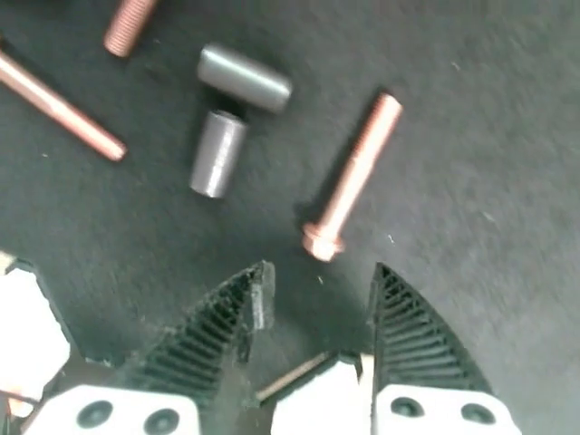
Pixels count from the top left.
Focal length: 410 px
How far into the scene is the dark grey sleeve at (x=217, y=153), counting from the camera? about 17.3 centimetres
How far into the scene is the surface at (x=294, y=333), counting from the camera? about 21.8 centimetres
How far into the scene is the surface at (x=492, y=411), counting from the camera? about 7.4 centimetres
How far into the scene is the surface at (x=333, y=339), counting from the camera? about 21.8 centimetres
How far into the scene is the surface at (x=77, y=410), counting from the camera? about 7.2 centimetres
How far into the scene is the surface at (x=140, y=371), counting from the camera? about 8.7 centimetres
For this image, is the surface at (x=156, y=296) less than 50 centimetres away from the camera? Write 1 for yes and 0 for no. 1
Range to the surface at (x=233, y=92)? about 16.3 centimetres
